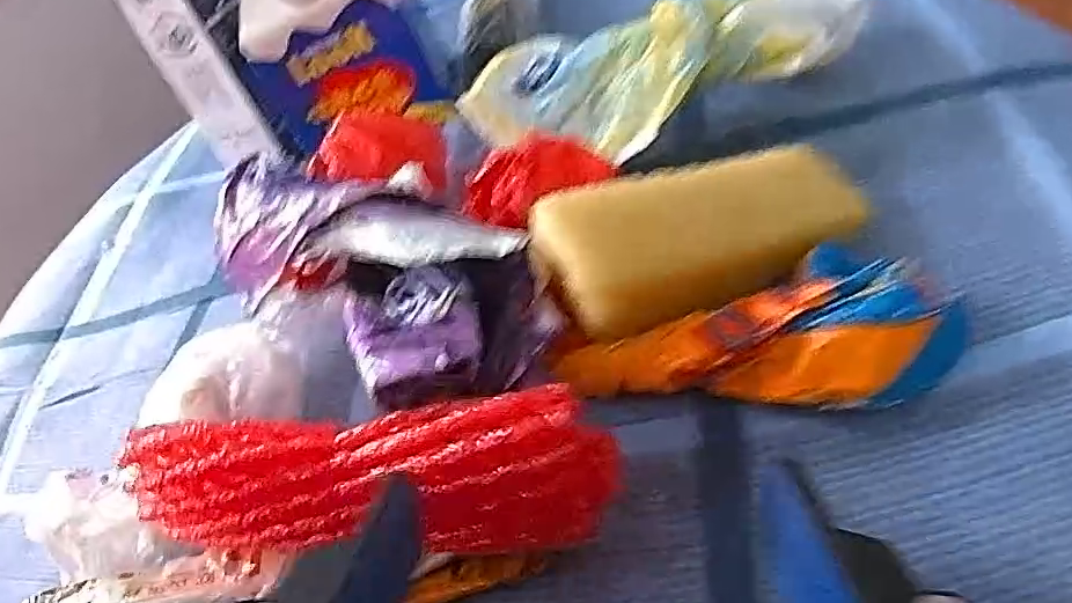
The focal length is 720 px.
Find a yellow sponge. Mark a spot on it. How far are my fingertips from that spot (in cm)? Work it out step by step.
Where the fingertips would meet: pixel (588, 497), depth: about 12.9 cm
Yellow sponge: pixel (653, 248), depth: about 15.7 cm
Forward = object depth - fingertip depth = 15.7 - 12.9 = 2.8 cm
Right of the fingertips: about 1.4 cm
Down from the fingertips: about -4.8 cm
Distance = sqrt(forward^2 + right^2 + down^2) = sqrt(2.8^2 + 1.4^2 + (-4.8)^2) = 5.7 cm
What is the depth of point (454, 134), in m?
0.303
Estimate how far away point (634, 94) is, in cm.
20.7
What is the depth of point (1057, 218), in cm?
16.2
